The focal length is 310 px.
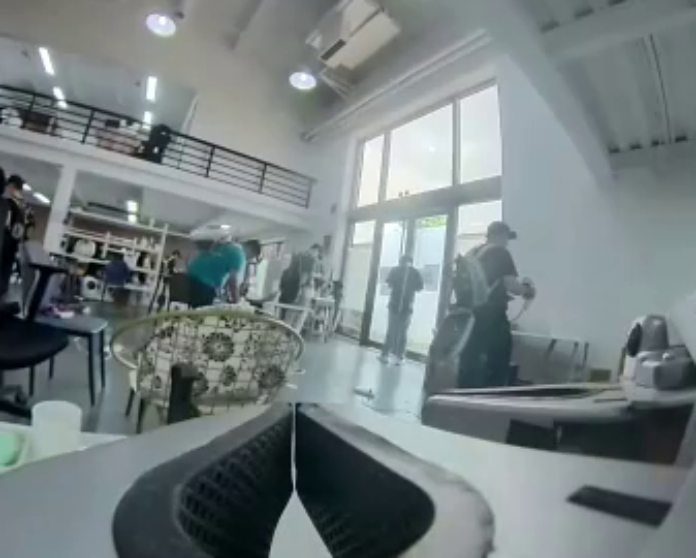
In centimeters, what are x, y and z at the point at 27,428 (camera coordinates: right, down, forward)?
(-51.4, 27.1, 32.9)

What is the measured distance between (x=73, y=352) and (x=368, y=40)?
226.16 inches

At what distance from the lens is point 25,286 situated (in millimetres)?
950

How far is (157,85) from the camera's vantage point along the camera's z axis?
4.41m

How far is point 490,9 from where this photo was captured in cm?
129.7

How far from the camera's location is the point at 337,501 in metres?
0.09

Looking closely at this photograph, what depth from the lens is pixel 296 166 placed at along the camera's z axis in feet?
21.12

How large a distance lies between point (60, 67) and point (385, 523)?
22.592ft

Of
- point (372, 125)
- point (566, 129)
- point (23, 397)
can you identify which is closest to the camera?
point (23, 397)

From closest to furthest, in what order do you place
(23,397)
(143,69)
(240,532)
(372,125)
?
(240,532) → (23,397) → (143,69) → (372,125)

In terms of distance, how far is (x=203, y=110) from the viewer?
4.95 metres

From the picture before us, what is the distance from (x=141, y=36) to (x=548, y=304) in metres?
7.28

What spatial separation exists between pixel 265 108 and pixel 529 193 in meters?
5.10

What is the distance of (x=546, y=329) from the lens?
10.179 feet

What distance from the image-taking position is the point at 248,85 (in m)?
5.30

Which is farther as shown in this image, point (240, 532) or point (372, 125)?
point (372, 125)

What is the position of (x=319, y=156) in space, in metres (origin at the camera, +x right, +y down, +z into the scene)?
(-0.607, -2.808, 6.732)

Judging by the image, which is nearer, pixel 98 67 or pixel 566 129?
pixel 566 129

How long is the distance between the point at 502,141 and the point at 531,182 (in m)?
0.71

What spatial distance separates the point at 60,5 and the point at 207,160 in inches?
159.22

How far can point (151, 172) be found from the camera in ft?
15.50

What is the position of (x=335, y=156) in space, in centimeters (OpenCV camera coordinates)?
(-22.0, -268.2, 647.4)

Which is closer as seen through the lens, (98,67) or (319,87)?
(98,67)
